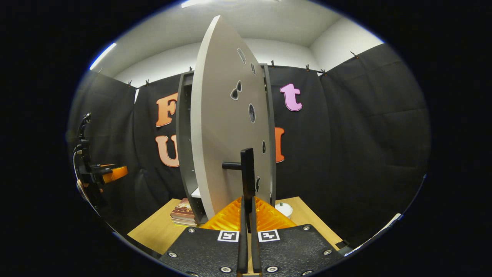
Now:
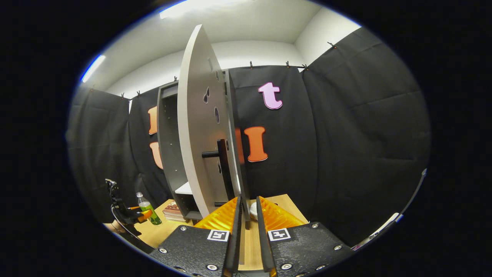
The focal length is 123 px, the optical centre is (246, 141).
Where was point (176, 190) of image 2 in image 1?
[192, 193]
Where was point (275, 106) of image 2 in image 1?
[295, 108]
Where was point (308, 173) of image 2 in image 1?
[320, 177]
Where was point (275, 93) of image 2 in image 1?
[296, 95]
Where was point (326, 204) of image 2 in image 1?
[332, 208]
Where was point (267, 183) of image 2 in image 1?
[280, 186]
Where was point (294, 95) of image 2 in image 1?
[313, 99]
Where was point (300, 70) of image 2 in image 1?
[318, 74]
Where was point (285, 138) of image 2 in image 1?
[302, 141]
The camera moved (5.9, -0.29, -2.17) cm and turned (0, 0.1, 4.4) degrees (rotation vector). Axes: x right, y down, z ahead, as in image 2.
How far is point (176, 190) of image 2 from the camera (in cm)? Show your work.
Match in image 1: (192, 193)
Lens distortion: too large to triangulate
Depth ≈ 20.8 cm
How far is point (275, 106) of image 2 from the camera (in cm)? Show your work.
Match in image 1: (295, 108)
Lens distortion: too large to triangulate
Depth ≈ 43.1 cm
